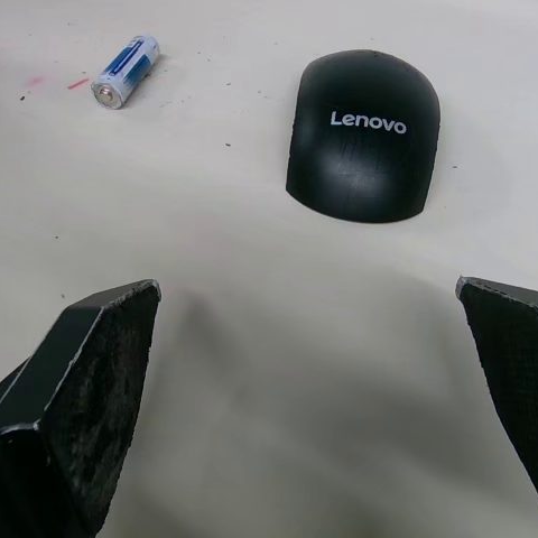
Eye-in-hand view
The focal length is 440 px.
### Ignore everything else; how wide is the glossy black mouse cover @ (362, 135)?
50 mm

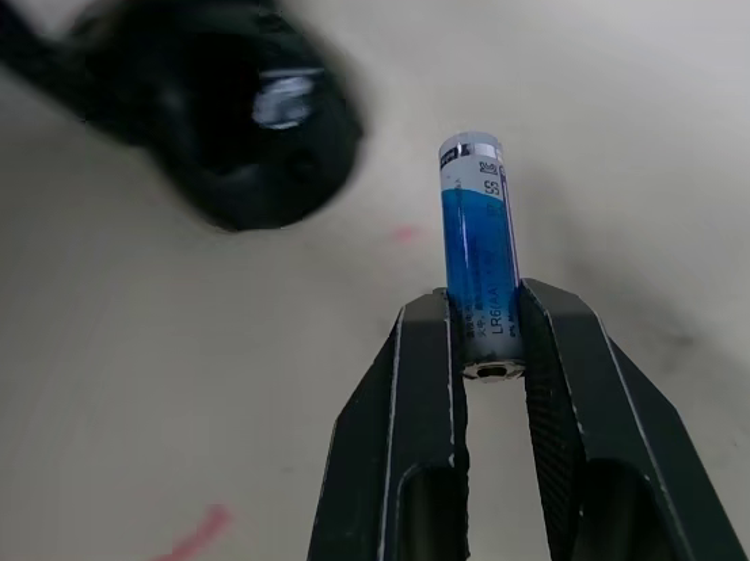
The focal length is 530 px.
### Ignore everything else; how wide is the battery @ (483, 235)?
13 mm

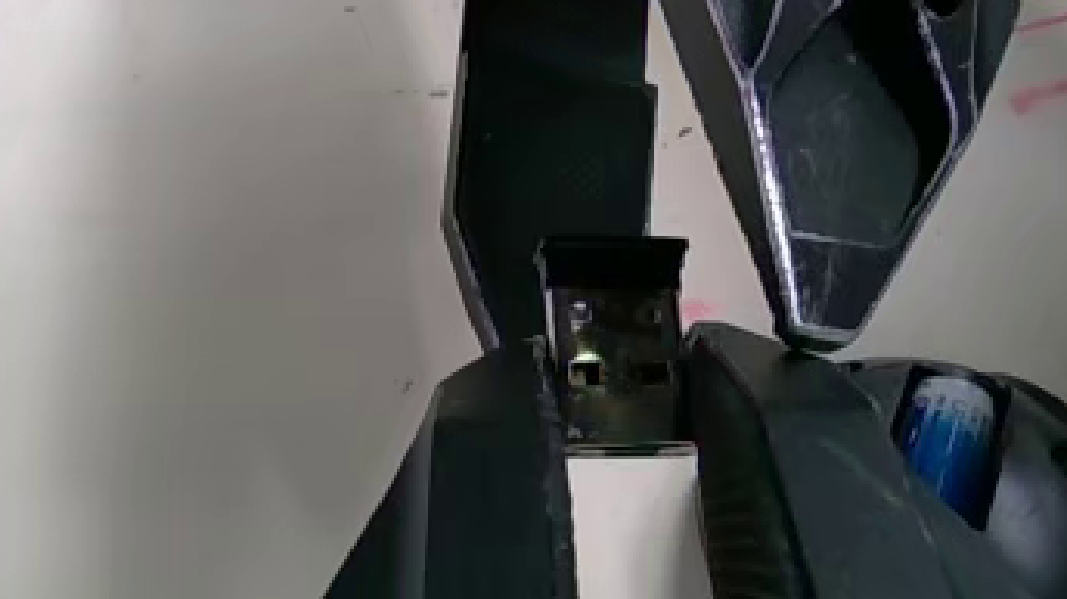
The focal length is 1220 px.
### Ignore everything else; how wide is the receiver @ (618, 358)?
10 mm

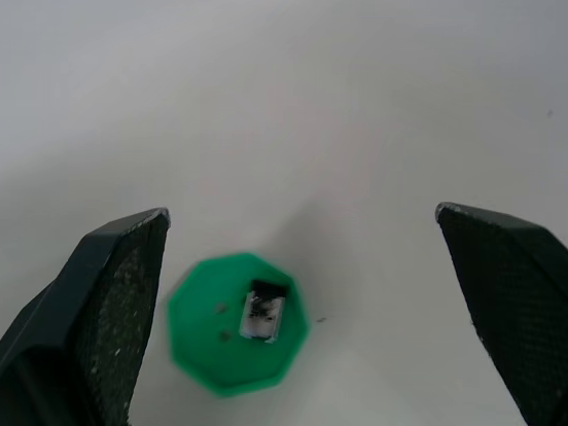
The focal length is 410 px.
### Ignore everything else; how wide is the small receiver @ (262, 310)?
13 mm

